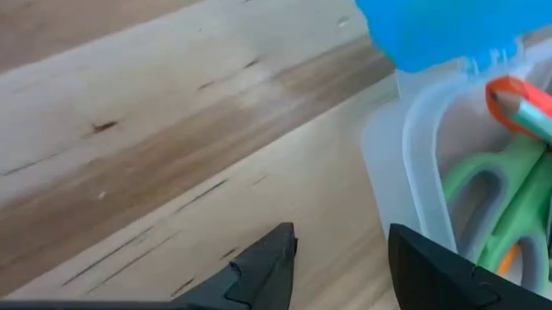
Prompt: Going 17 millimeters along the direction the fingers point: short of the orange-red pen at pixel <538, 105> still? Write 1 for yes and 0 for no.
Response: 1

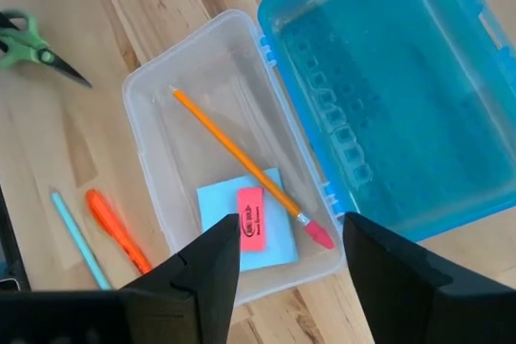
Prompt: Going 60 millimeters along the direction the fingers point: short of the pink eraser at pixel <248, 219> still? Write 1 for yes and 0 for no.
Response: 1

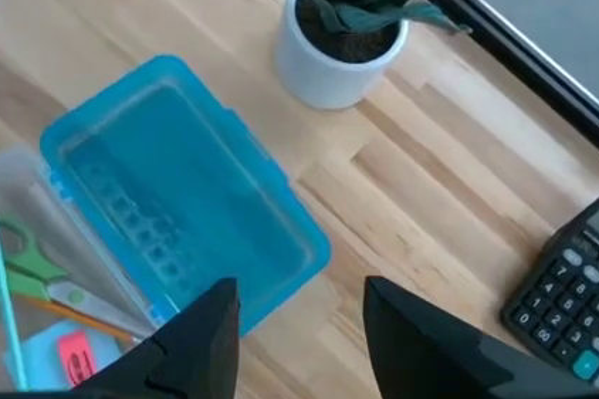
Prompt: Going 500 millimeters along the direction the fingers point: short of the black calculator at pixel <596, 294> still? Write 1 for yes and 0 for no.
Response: 0

